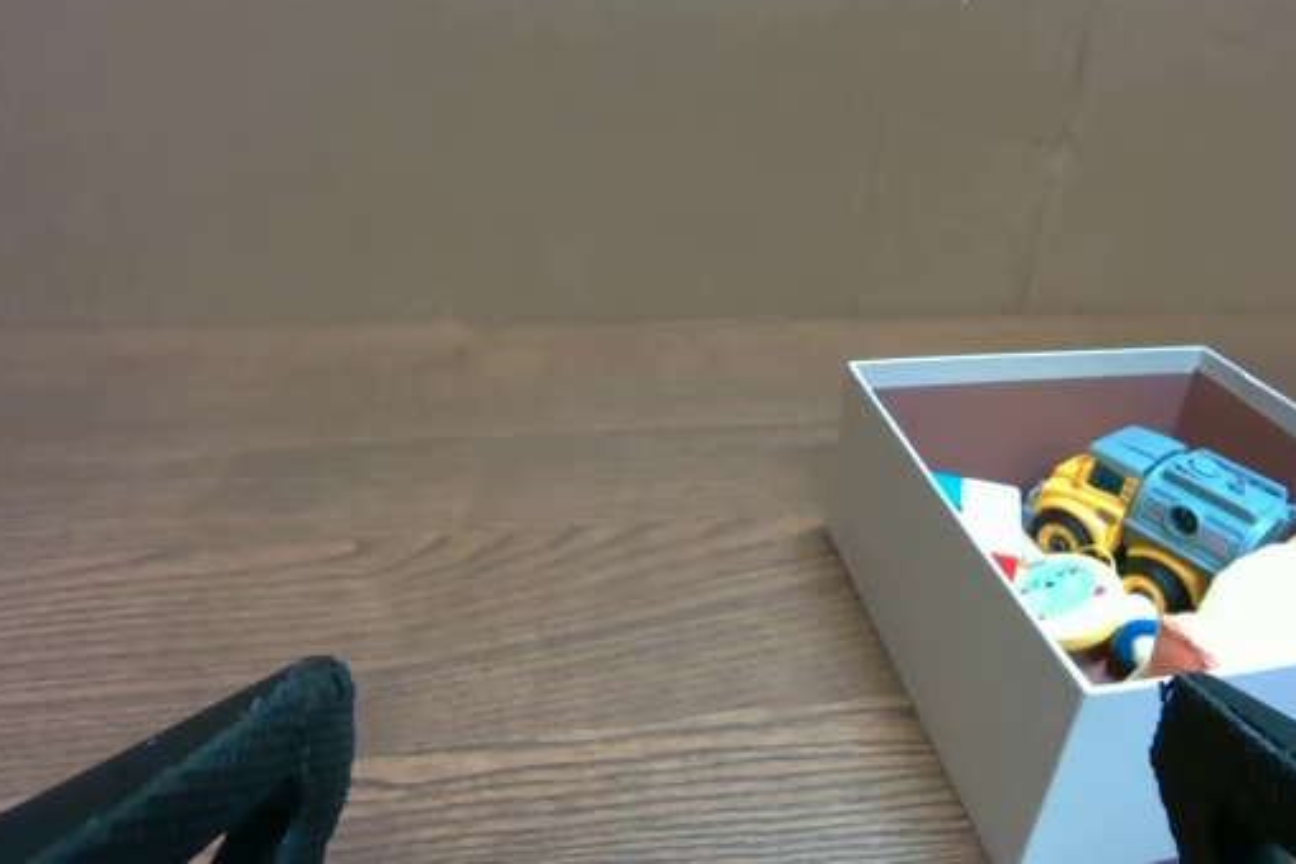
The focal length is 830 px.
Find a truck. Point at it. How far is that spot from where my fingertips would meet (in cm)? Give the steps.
Where the fingertips would meet: pixel (751, 702), depth ≈ 9.5 cm
Truck: pixel (1149, 504), depth ≈ 34.4 cm
Ahead = object depth - fingertip depth = 34.4 - 9.5 = 24.9 cm
Right of the fingertips ≈ 16.4 cm
Down from the fingertips ≈ 0.6 cm
Straight-line distance = sqrt(ahead^2 + right^2 + down^2) = sqrt(24.9^2 + 16.4^2 + 0.6^2) = 29.8 cm
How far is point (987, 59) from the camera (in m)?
0.569
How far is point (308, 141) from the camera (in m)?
0.503
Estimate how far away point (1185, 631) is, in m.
0.272
